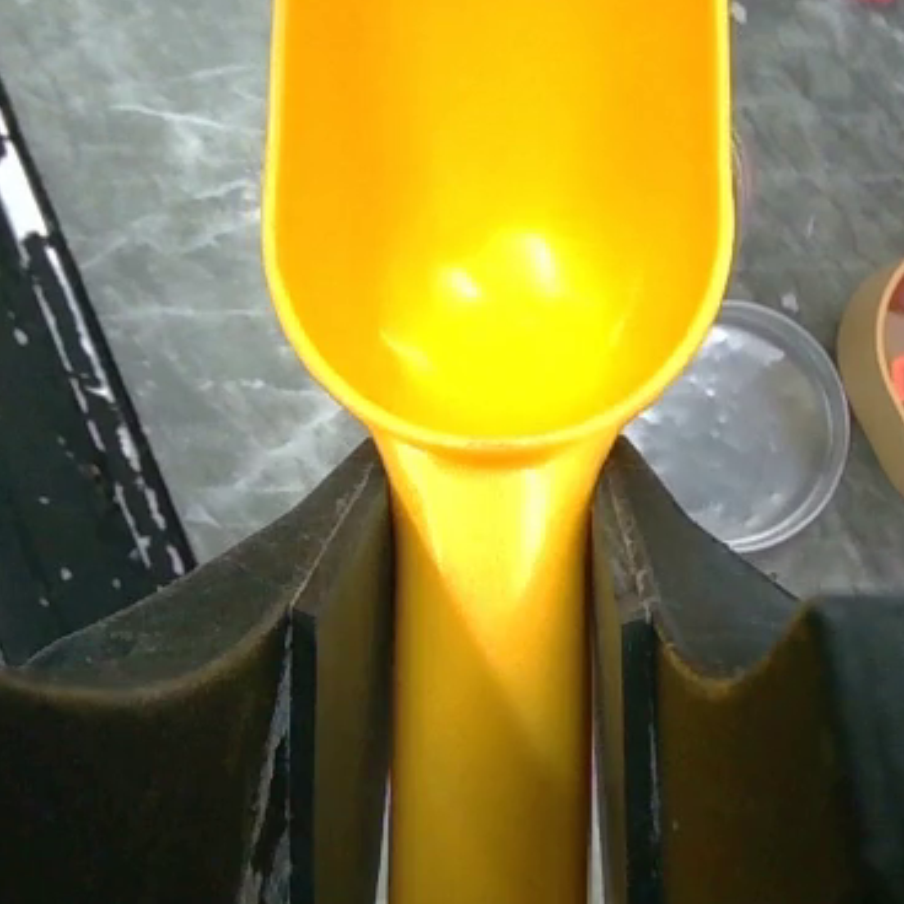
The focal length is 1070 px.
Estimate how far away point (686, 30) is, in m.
0.138
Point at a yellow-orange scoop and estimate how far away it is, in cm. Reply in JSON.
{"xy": [499, 217], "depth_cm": 15.0}
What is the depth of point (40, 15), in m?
0.366
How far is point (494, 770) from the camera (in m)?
0.112
